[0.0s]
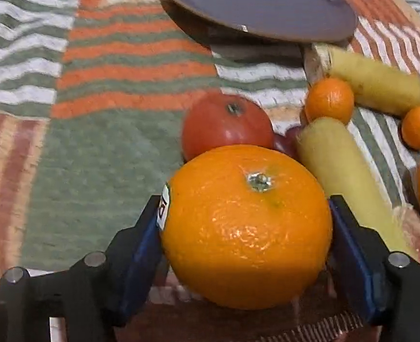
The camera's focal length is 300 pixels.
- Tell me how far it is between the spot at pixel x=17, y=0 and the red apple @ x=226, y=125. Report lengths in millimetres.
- 242 mm.
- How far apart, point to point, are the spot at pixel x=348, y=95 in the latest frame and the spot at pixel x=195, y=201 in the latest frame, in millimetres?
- 132 mm.
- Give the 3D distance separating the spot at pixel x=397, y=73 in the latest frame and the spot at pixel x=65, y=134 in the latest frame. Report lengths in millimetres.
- 242 mm.
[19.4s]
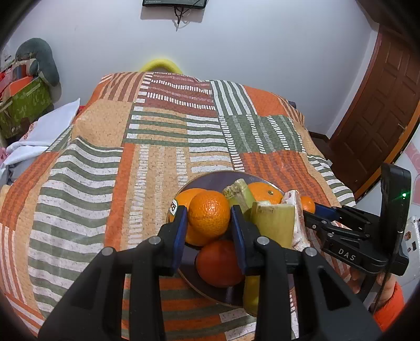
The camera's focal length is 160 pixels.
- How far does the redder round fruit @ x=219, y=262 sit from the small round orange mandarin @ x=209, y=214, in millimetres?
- 49 mm.
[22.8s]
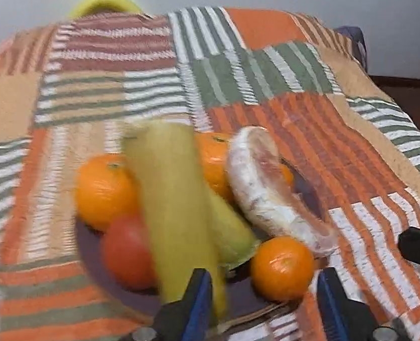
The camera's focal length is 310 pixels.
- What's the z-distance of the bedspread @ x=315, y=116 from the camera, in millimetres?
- 355 mm.
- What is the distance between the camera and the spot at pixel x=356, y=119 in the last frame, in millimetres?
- 360 mm.
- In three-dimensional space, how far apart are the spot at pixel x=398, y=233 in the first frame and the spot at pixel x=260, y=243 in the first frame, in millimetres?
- 78 mm.
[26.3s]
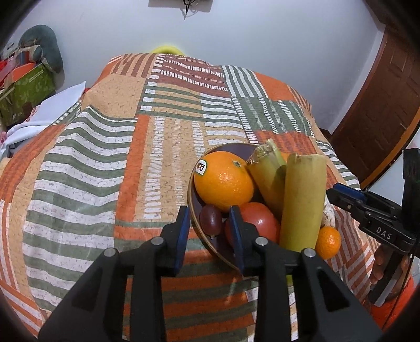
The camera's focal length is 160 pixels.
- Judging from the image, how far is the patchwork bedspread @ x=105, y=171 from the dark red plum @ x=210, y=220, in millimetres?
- 135 mm.
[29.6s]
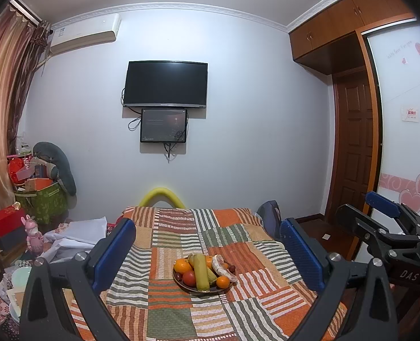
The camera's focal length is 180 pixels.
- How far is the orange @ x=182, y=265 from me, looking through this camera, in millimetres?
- 460 mm.
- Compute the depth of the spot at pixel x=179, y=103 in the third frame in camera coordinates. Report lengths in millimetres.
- 378 mm.
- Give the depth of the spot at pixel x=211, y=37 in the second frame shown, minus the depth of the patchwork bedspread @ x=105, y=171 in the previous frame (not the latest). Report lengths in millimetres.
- 674 mm.
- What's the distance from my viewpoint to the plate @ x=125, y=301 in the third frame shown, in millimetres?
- 168 mm.
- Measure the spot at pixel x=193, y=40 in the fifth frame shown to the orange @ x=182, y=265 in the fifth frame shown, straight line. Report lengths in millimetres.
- 1814 mm.
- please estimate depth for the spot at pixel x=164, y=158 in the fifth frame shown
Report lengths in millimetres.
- 1521 mm.
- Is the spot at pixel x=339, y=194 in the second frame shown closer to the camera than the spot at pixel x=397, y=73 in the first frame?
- No.
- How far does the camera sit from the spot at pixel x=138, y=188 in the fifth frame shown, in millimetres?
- 1502 mm.
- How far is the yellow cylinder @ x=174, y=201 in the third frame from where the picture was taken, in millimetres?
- 147 mm.
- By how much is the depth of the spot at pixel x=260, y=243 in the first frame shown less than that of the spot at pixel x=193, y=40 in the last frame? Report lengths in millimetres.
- 1299 mm.
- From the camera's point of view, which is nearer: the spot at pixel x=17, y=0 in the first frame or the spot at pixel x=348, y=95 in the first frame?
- The spot at pixel x=348, y=95 in the first frame.
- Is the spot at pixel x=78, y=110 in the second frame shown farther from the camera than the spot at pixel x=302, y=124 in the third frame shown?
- Yes.
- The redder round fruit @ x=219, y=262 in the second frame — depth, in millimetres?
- 119 mm.
